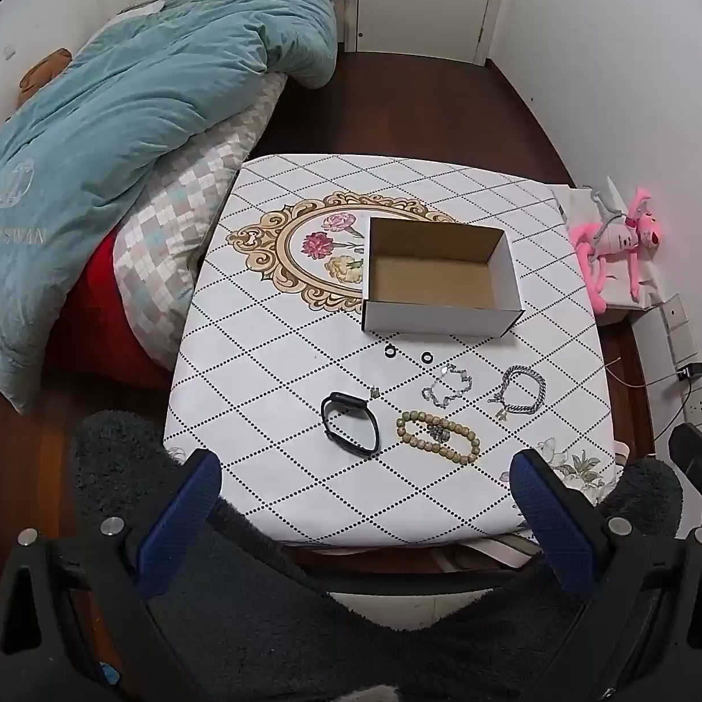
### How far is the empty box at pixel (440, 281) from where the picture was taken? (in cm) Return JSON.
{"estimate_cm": 44.9}

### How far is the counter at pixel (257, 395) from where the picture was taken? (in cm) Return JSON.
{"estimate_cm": 38.3}

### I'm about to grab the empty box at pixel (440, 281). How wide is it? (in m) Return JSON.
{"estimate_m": 0.190}

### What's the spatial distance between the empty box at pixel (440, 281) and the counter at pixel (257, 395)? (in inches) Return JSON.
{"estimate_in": 10.7}

